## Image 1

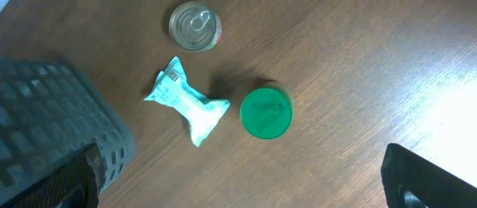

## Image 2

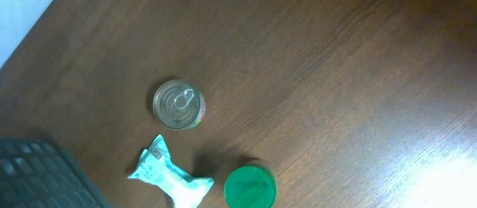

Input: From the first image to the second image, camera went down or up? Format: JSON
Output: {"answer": "up"}
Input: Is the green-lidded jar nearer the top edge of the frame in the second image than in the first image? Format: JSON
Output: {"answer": "no"}
